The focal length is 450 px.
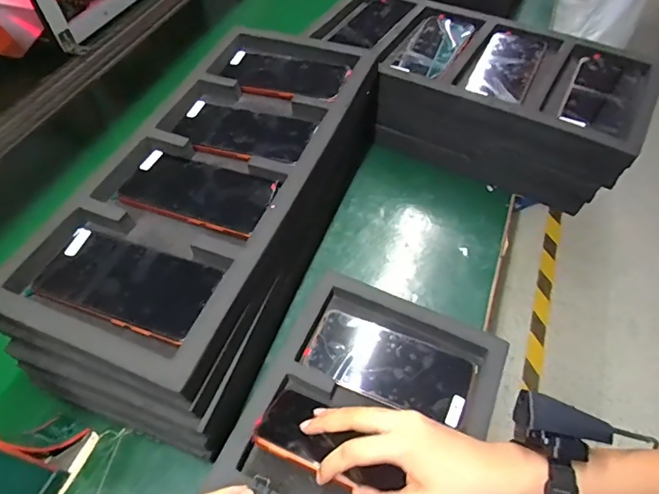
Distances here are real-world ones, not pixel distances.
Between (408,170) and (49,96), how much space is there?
68.9cm

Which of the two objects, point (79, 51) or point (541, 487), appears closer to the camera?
point (541, 487)

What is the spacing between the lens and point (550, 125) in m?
0.570

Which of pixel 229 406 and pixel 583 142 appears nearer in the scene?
pixel 229 406

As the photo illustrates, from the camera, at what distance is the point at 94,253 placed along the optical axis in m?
0.427

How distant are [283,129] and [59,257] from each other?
0.276 meters

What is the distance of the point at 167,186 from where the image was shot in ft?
1.611

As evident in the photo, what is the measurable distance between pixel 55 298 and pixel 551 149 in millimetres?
582

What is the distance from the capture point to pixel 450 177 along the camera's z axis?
2.277 feet

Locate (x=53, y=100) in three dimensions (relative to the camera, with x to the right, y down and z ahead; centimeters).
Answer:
(-52.2, -27.8, 83.4)

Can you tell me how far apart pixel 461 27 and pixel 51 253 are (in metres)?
0.663

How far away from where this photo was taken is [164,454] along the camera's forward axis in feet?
1.505

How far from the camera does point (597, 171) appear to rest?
1.883 ft

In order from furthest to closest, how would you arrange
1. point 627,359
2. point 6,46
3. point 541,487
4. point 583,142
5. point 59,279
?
point 627,359 > point 6,46 > point 583,142 > point 59,279 > point 541,487

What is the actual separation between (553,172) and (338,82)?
30.5 cm

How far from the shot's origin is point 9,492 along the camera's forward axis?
14.91 inches

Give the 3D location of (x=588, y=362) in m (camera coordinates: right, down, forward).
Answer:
(0.739, 0.331, 1.335)

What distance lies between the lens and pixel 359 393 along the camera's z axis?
47.7 cm

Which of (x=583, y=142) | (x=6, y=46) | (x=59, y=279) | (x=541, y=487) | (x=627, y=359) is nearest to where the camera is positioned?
(x=541, y=487)

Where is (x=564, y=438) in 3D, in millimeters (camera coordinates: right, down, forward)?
(193, 157, 384)

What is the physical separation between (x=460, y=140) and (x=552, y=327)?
3.154 ft

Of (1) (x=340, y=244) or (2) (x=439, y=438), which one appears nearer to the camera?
(2) (x=439, y=438)

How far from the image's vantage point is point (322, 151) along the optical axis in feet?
1.588
